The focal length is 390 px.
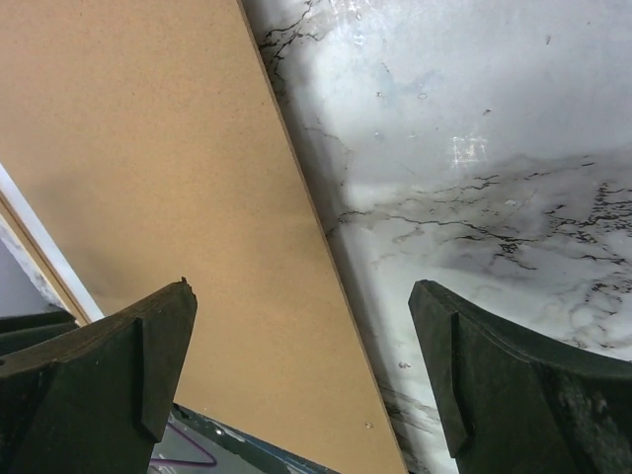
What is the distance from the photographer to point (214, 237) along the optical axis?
0.21 m

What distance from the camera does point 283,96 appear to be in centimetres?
16.0

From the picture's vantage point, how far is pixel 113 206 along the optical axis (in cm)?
26.2

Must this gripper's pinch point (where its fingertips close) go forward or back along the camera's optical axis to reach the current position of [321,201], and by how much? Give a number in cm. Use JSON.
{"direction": "forward", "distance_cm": 2.9}

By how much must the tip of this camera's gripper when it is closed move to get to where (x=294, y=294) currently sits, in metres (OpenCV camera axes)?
(-0.006, 0.009, 0.053)

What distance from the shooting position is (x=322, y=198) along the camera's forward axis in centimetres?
17.7

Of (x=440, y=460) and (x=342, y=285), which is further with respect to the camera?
(x=440, y=460)

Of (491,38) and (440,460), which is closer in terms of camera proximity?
(491,38)

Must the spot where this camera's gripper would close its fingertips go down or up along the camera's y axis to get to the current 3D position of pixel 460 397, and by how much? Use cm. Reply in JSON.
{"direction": "down", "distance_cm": 2.3}

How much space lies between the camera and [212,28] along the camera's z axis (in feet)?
0.49

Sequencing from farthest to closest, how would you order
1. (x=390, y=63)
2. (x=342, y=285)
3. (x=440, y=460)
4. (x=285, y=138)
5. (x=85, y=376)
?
1. (x=440, y=460)
2. (x=342, y=285)
3. (x=285, y=138)
4. (x=390, y=63)
5. (x=85, y=376)

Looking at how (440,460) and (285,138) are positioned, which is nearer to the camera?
(285,138)

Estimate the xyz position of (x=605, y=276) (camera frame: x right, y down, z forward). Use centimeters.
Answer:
(9.3, 1.2, 12.5)

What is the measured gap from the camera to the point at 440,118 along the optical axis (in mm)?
129

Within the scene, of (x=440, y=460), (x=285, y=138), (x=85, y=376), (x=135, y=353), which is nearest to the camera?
(x=85, y=376)

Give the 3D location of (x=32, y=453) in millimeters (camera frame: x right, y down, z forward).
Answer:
(-50, 37, 67)

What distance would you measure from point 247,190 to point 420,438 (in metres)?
0.18

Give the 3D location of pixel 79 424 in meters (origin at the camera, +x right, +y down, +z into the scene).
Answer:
(-0.049, 0.038, 0.078)

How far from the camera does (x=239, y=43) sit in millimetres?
150

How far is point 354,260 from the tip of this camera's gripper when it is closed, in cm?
4.5

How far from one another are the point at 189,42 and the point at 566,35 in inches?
5.21

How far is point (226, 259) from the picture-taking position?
21.8cm

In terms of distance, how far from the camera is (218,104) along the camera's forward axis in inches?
6.39

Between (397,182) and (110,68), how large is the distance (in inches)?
5.98

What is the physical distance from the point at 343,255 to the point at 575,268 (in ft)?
0.31

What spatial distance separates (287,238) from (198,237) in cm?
6.7

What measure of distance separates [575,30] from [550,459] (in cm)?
10.0
